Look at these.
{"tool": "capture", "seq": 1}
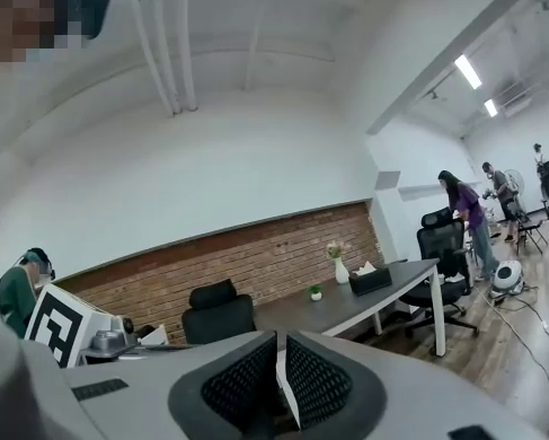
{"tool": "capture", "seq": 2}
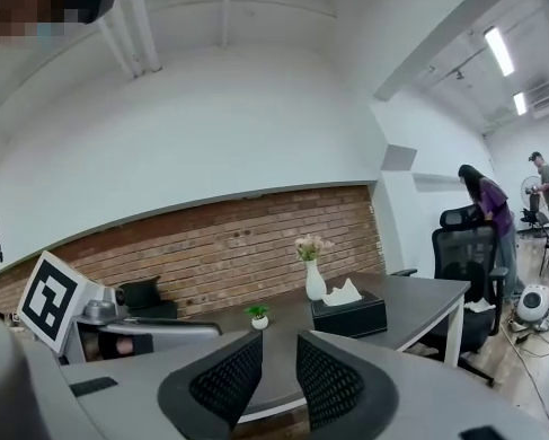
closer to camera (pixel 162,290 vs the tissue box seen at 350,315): the tissue box seen at 350,315
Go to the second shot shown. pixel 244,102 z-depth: 1.1 meters
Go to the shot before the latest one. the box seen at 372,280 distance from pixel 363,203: 1.2 meters
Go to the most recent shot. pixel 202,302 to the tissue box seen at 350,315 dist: 0.9 meters
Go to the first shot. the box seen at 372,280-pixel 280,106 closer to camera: the box seen at 372,280
